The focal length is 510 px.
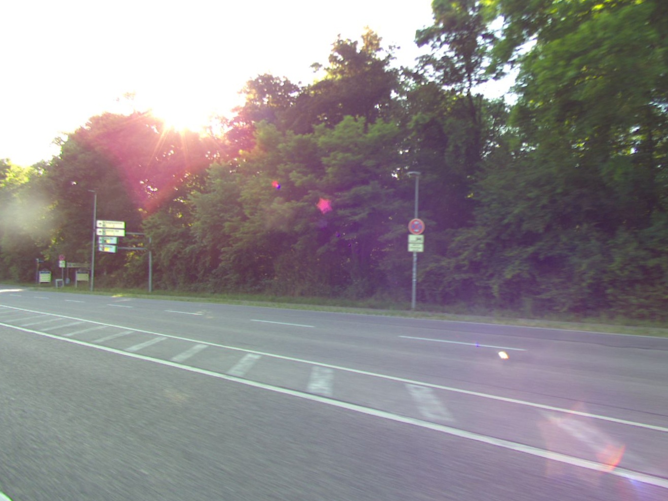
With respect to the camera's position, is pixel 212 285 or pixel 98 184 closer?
pixel 212 285

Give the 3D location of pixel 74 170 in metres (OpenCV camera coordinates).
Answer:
(-22.52, -6.73, 46.33)

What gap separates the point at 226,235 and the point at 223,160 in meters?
8.68

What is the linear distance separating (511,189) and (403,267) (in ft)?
19.8

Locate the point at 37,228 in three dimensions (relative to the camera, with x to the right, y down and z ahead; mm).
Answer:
(-27465, -1918, 49526)

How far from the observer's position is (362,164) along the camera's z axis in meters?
23.5

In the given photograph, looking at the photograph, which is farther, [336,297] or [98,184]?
[98,184]

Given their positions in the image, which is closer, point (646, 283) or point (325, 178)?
point (646, 283)

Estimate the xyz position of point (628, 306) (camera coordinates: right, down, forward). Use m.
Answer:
(8.90, 1.64, 14.60)

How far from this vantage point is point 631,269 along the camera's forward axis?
14.7m

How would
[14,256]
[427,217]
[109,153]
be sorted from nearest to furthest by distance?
[427,217], [109,153], [14,256]

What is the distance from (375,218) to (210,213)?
12090 mm

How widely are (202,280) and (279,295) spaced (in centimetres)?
865

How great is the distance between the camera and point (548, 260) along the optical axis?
58.5ft

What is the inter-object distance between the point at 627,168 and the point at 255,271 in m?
22.3

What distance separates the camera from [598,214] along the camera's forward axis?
17.1 m

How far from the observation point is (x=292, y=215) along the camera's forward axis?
73.2ft

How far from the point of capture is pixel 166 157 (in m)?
45.2

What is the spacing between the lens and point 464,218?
855 inches

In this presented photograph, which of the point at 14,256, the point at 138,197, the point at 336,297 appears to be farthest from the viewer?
the point at 14,256

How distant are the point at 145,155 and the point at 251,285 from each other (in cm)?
1865

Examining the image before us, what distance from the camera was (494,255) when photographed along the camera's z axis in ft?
59.9

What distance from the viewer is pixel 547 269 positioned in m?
17.7
